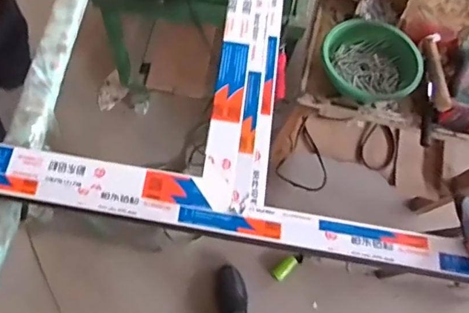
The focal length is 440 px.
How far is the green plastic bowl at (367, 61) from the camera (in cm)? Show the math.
Edge pixels: (322, 62), (424, 63)
Real span ≈ 24.4 cm
Span in the image = √((424 - 322)² + (63 - 62)²) = 102 px
Depth = focal length · real span / span in the image = 440 · 24.4 / 102 = 105.3 cm
